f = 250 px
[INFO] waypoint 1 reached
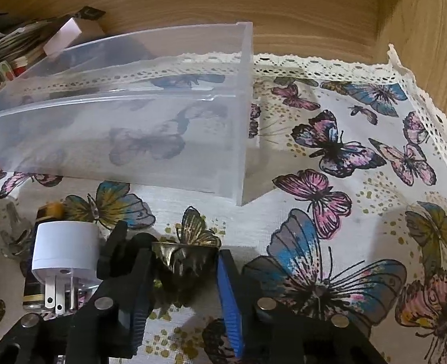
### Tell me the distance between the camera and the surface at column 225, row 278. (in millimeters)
Approx. 99 millimetres

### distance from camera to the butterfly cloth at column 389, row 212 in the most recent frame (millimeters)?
Approx. 140 millimetres

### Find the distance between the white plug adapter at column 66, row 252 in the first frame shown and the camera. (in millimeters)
Approx. 98 millimetres

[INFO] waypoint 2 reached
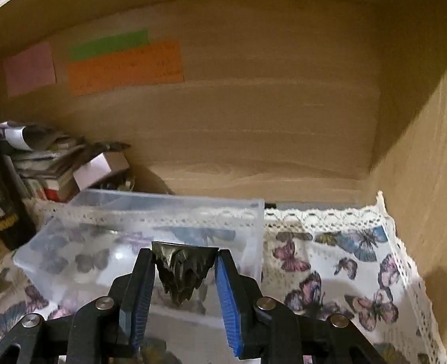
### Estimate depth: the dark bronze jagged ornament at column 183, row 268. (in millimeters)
Approx. 113 millimetres

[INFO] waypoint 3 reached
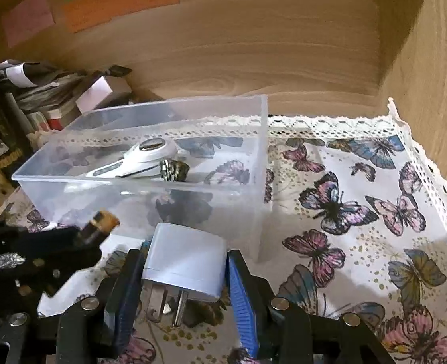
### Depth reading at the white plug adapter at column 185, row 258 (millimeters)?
Approx. 102 millimetres

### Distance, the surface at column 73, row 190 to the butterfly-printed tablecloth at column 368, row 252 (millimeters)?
Approx. 261 millimetres

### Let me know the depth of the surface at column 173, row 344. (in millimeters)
Approx. 141 millimetres

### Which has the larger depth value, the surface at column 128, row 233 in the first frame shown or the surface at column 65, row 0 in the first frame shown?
The surface at column 65, row 0 in the first frame shown

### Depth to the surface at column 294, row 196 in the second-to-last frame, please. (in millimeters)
Approx. 430 millimetres

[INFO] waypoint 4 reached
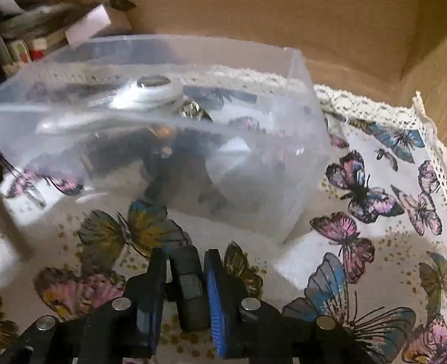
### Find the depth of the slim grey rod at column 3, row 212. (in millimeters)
Approx. 95 millimetres

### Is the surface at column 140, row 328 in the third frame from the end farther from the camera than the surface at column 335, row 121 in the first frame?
No

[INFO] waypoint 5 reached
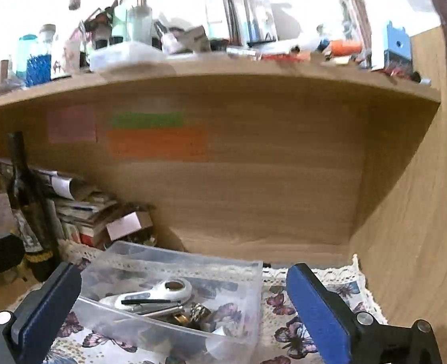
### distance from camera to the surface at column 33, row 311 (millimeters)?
Approx. 56 millimetres

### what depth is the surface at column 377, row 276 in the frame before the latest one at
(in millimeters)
Approx. 138 millimetres

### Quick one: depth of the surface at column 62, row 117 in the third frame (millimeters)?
Approx. 327 millimetres

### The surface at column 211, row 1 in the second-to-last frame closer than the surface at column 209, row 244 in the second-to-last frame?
No

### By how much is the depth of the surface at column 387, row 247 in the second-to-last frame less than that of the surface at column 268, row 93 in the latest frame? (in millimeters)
269 millimetres

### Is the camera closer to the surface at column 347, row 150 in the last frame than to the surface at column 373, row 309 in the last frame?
No

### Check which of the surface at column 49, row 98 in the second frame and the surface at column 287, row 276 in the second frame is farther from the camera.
The surface at column 49, row 98 in the second frame

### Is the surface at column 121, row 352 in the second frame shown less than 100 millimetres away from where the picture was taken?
Yes

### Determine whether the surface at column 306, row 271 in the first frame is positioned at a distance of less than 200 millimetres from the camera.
Yes

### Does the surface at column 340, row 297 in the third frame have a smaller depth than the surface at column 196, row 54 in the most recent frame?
Yes

